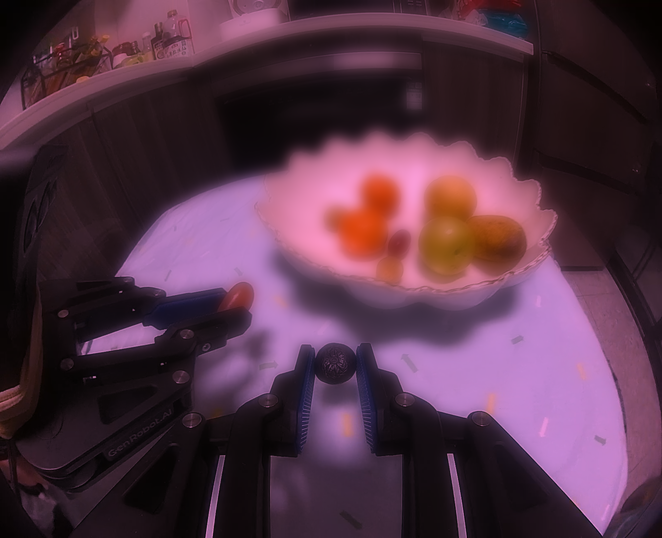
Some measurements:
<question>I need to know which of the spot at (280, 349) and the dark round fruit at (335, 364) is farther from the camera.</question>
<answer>The spot at (280, 349)</answer>
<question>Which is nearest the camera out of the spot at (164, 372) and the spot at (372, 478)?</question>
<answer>The spot at (164, 372)</answer>
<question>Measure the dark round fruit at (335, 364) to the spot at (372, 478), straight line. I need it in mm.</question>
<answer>79 mm</answer>
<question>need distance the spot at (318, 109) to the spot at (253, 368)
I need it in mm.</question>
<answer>678 mm</answer>
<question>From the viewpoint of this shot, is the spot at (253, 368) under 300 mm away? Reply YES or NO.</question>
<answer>YES</answer>
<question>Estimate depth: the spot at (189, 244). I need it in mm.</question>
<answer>298 mm</answer>
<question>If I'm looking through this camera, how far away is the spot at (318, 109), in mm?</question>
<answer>580 mm</answer>
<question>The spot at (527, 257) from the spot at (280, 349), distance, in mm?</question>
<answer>206 mm</answer>
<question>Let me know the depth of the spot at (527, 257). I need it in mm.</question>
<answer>155 mm</answer>
